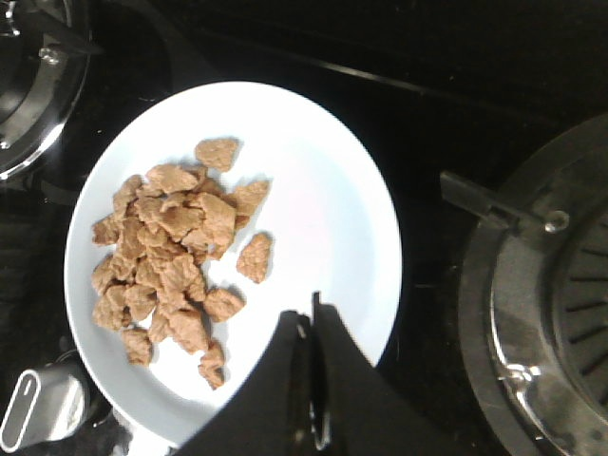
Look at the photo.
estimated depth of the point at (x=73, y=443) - 27.0 cm
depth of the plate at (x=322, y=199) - 23.3 cm
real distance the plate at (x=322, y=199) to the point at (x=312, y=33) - 9.2 cm
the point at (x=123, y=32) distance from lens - 29.3 cm
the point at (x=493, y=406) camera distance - 19.9 cm
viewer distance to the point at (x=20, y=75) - 29.2 cm
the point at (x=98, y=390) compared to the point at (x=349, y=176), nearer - The point at (x=349, y=176)
